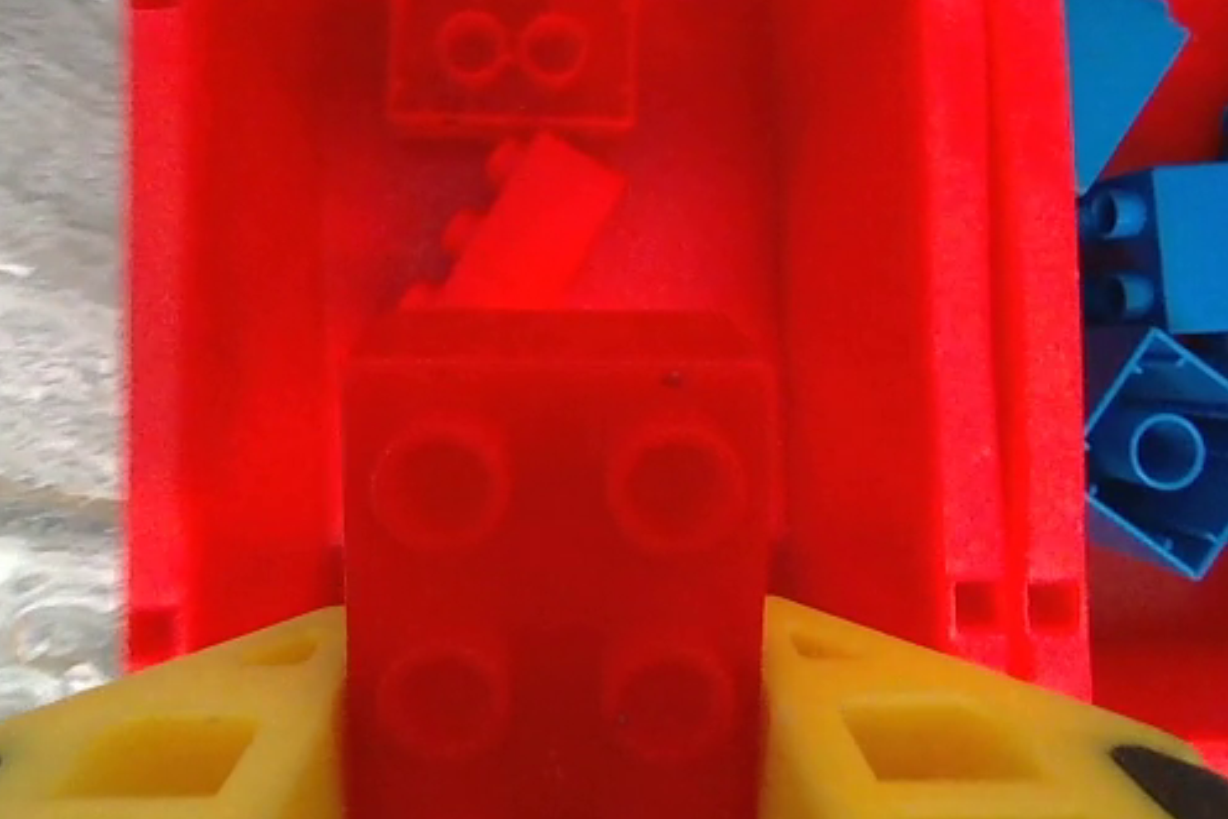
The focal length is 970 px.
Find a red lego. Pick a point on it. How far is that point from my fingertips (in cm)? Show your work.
Where the fingertips would meet: pixel (545, 656), depth ≈ 9.3 cm
Red lego: pixel (560, 476), depth ≈ 6.8 cm
Ahead = object depth - fingertip depth = 6.8 - 9.3 = -2.5 cm
Right of the fingertips ≈ 0.1 cm
Down from the fingertips ≈ -2.2 cm
Straight-line distance = sqrt(ahead^2 + right^2 + down^2) = sqrt((-2.5)^2 + 0.1^2 + (-2.2)^2) = 3.3 cm
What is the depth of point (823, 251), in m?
0.175
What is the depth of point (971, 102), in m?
0.134
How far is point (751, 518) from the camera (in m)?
0.069
